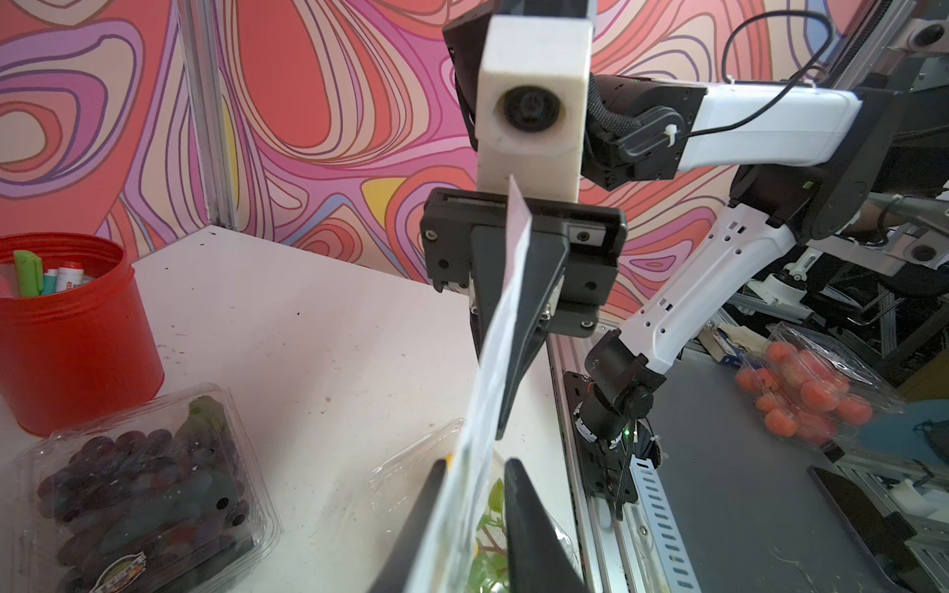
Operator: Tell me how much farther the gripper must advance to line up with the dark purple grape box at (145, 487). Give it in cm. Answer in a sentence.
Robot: That'd be 10.1 cm.
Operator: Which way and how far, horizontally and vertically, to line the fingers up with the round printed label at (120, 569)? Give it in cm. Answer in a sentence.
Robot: Jog 22.8 cm to the left and 15.7 cm down.
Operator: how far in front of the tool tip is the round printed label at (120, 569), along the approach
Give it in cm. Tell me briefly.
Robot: About 5.2 cm along the axis.
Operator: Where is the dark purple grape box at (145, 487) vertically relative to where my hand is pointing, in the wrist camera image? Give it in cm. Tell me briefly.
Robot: 15.4 cm down in the wrist view.
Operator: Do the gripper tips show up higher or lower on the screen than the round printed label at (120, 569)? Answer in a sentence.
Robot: The gripper tips are higher in the camera image.
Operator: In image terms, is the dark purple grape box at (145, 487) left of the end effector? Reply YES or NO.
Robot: YES
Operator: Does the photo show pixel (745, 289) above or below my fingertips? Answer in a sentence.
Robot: Pixel (745, 289) appears above the fingertips in the photo.
